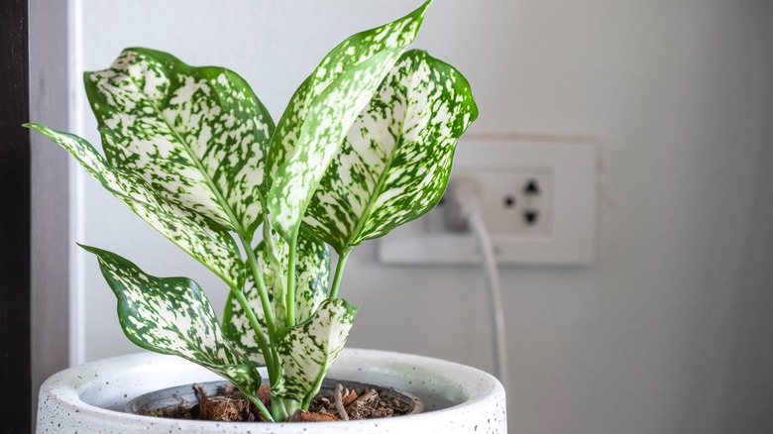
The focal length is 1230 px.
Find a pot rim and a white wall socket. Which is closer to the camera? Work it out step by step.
Pot rim: at (352, 360), depth ~ 52.1 cm
White wall socket: at (512, 205), depth ~ 67.0 cm
Compare the depths: 52.1 < 67.0
Closer: pot rim
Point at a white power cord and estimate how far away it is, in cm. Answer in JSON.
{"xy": [475, 222], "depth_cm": 63.9}
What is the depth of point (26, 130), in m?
0.529
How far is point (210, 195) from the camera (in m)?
0.457
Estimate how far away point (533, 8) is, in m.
0.676
